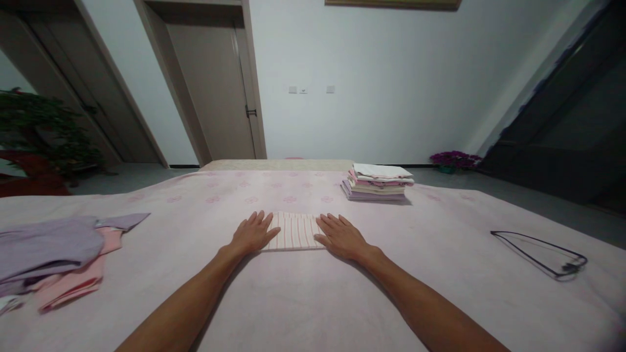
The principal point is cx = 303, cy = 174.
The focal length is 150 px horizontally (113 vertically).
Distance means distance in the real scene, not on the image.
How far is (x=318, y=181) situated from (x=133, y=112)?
232.7 cm

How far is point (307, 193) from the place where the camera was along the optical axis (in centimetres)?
65.4

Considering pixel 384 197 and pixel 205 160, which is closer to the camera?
pixel 384 197

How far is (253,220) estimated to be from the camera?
18.21 inches

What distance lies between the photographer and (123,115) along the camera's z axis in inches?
66.47

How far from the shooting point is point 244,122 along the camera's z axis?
193.9 centimetres

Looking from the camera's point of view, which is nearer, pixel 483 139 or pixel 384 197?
pixel 384 197

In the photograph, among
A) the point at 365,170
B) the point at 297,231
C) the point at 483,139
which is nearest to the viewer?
the point at 297,231

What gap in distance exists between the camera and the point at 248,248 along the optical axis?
13.55 inches

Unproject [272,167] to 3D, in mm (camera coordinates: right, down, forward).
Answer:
(-190, -54, 947)

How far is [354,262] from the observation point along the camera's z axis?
0.329 metres

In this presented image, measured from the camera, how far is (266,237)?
15.57 inches

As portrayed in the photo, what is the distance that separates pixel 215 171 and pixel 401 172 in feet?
2.949

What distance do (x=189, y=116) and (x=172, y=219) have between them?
74.17 inches

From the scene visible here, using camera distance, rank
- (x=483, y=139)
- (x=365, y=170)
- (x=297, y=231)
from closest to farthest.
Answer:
(x=297, y=231), (x=365, y=170), (x=483, y=139)

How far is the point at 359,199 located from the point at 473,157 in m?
2.405

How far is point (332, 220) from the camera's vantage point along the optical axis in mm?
448

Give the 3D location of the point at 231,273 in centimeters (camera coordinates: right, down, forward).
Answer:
(-14.2, 26.3, 30.5)

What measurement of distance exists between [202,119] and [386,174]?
2.289 meters

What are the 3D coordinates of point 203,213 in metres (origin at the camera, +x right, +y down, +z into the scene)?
(-0.336, 0.180, 0.516)

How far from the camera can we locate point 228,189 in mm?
675

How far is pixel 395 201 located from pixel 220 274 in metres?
0.613
